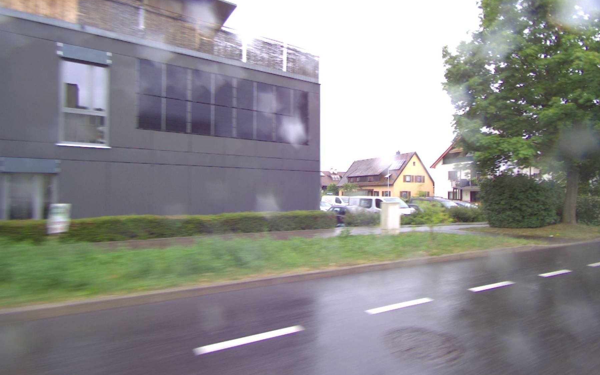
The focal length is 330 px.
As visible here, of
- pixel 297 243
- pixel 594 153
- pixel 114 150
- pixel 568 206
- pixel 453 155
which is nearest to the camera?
pixel 297 243

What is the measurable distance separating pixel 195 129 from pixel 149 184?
251 cm

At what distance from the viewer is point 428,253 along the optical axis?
690 cm

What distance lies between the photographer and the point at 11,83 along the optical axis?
9614 millimetres

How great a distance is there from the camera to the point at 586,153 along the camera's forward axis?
40.7 ft

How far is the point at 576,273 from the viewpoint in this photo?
14595 mm

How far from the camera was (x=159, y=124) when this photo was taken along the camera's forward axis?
1166 centimetres

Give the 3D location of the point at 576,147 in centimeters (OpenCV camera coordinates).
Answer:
(1071, -150, 1252)

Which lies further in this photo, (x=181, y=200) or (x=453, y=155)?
(x=453, y=155)

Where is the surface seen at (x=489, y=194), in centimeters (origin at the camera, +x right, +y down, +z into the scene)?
(786, 29, 1349)

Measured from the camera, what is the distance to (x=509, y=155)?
10.8 metres

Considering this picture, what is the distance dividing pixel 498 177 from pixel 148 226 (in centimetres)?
1347

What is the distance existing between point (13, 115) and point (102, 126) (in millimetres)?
2178

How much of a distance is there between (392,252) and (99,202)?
9.29 meters

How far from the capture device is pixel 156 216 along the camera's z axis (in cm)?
1041

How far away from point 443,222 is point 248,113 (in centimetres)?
864

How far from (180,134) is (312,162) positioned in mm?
5738

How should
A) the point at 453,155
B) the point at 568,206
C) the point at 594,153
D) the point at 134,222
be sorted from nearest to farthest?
the point at 134,222 → the point at 594,153 → the point at 568,206 → the point at 453,155

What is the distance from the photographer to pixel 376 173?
2257 inches

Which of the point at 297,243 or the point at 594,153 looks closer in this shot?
the point at 297,243

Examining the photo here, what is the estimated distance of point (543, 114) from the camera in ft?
33.8

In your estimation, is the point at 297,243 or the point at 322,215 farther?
the point at 322,215

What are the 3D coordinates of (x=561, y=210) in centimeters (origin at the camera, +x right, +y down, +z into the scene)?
(1036, 86, 1282)
